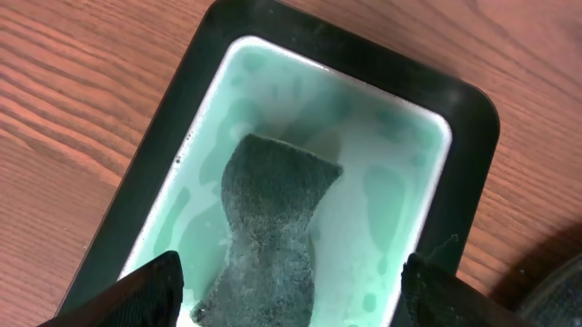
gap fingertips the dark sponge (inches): 3.0
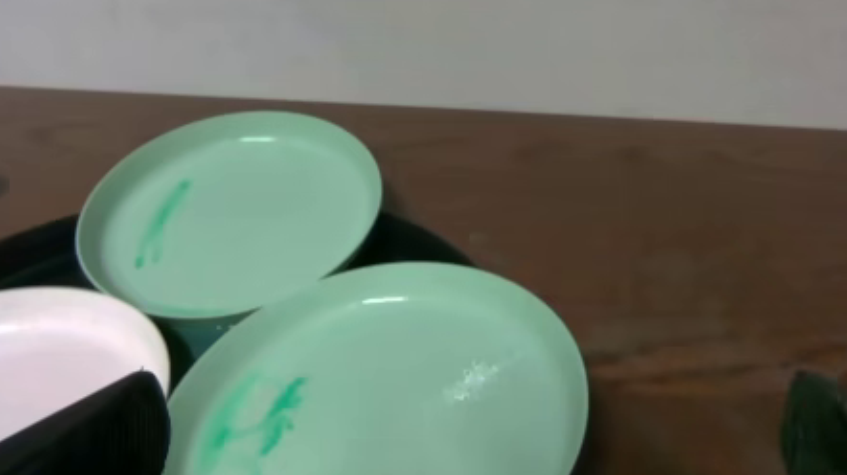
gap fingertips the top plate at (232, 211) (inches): 13.8
